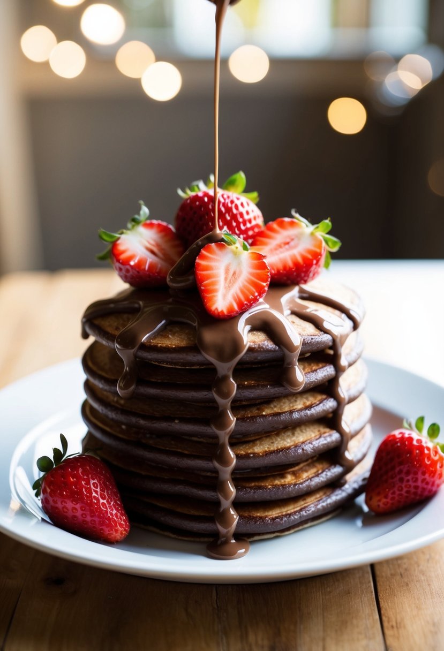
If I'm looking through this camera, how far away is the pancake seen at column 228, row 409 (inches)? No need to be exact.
16
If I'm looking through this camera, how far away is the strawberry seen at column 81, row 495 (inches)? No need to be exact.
16
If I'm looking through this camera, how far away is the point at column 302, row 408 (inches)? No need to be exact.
16
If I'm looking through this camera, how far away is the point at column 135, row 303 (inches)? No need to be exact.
17
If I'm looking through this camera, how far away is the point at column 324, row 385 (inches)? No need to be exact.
17
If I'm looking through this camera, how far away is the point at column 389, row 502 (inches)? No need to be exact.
16
